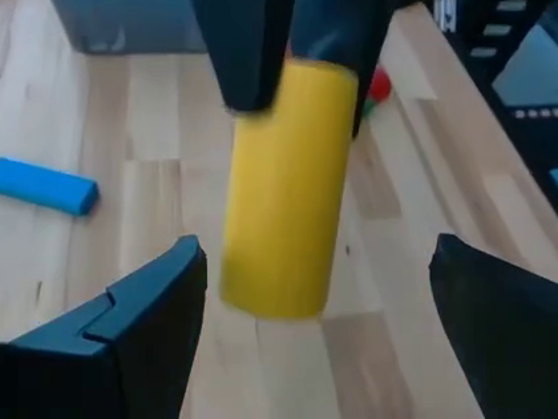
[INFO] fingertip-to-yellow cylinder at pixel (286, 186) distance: 23 mm
